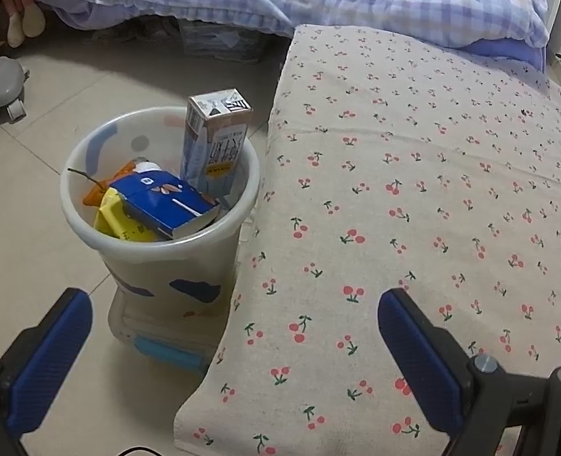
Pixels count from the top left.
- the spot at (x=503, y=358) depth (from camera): 0.189 metres
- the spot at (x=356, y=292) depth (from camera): 0.220 metres
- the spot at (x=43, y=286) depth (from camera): 0.511 metres
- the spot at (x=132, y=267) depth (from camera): 0.279 metres
